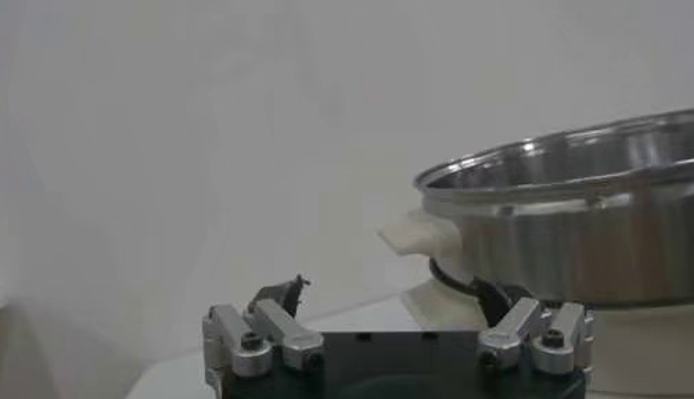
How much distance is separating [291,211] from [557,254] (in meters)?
0.511

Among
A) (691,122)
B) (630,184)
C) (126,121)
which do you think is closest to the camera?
(630,184)

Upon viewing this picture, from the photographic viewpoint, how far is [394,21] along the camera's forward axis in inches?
26.45

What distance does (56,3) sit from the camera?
62.6 centimetres

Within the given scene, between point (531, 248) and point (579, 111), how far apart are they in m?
0.575

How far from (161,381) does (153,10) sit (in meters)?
0.517

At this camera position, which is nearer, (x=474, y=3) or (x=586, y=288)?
(x=586, y=288)

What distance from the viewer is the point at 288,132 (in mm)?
689

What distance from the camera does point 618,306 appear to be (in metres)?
0.231

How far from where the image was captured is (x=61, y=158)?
26.18 inches

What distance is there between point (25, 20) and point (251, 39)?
0.303 m

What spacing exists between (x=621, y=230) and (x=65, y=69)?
2.314ft

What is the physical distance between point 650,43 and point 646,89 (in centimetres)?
7.4

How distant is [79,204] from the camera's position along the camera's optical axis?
0.679 m

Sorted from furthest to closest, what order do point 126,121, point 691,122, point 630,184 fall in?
point 126,121 → point 691,122 → point 630,184

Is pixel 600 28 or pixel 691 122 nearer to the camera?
pixel 691 122

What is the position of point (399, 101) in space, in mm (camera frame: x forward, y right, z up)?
(695, 82, 150)

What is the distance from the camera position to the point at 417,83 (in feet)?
2.269

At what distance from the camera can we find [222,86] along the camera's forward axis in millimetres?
667

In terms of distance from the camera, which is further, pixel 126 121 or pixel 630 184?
pixel 126 121

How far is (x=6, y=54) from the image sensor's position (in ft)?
2.074

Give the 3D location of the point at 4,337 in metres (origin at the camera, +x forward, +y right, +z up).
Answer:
(0.705, -0.511, -0.206)

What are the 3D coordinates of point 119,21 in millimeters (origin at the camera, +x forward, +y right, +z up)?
(638, -317, 249)
